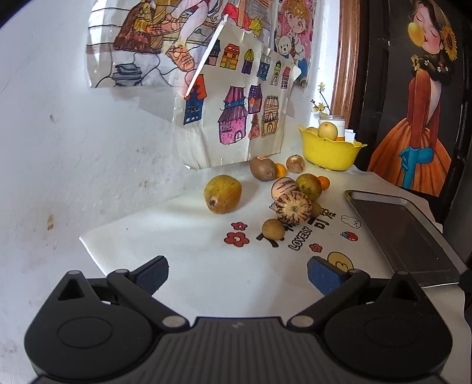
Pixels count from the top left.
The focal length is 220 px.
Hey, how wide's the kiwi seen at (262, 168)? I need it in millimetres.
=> roughly 55 millimetres
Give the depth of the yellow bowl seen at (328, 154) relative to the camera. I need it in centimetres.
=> roughly 55.7 centimetres
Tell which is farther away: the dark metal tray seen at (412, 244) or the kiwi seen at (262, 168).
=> the kiwi
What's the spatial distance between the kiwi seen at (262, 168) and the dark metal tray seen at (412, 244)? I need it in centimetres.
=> roughly 32.9 centimetres
